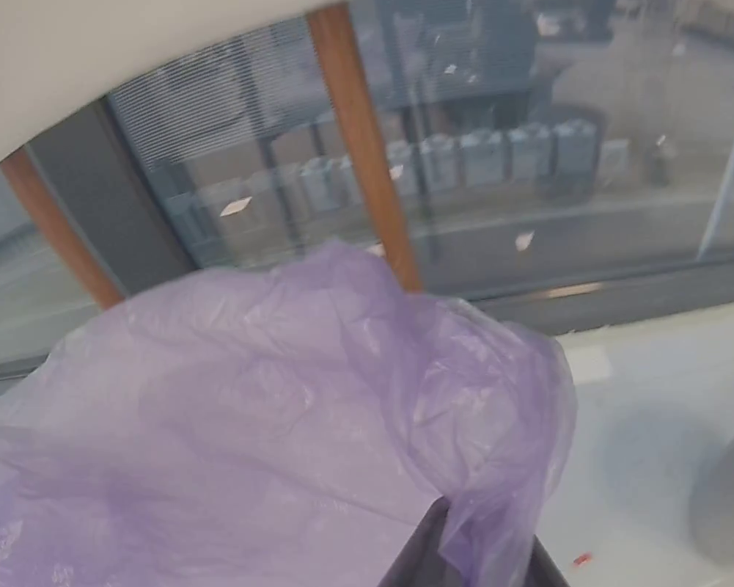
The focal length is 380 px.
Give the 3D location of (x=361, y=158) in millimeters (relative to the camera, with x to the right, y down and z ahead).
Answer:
(-5, -89, 248)

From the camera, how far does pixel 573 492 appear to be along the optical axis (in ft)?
1.497

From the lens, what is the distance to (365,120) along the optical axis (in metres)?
0.232

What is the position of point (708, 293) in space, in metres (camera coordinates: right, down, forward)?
(0.658, -0.006, 0.552)

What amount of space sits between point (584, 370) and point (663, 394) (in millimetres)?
149

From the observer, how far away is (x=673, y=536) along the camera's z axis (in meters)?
0.362

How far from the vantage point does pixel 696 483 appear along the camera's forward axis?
39.3cm

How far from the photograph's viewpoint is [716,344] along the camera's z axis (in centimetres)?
52.4

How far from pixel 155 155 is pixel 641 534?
0.896 meters

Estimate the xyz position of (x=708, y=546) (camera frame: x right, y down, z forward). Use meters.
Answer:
(0.460, 0.367, 0.330)

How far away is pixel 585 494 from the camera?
0.448 metres

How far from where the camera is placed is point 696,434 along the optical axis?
0.440m

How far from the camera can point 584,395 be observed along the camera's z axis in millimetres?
550

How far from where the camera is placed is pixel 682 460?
424 millimetres
